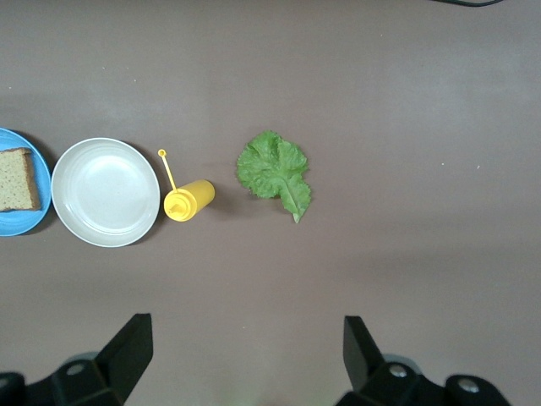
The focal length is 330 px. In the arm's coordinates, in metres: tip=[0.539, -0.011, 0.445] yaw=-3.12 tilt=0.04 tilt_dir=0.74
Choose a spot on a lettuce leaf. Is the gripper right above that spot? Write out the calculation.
Lettuce leaf: pixel (271, 164)
Where the gripper would land: (271, 202)
Error right in the picture ≈ 0.002 m
Error up in the picture ≈ 0.071 m
Picture right, in the arm's axes = (cos(yaw), sin(yaw)) = (cos(-3.12), sin(-3.12)) = (-1.000, -0.022)
Picture up, in the arm's axes = (-sin(yaw), cos(yaw)) = (0.022, -1.000)
Move = error right × picture right + error up × picture up = 0.002 × (-1.000, -0.022) + 0.071 × (0.022, -1.000) = (0.000, -0.071) m
Target = tip + move = (0.539, -0.011) + (0.000, -0.071) = (0.539, -0.082) m
Length of the move = √(0.000² + (-0.071)²) = 0.071 m
Lined up (within 0.02 m)? 0.071 ≥ 0.02, so no
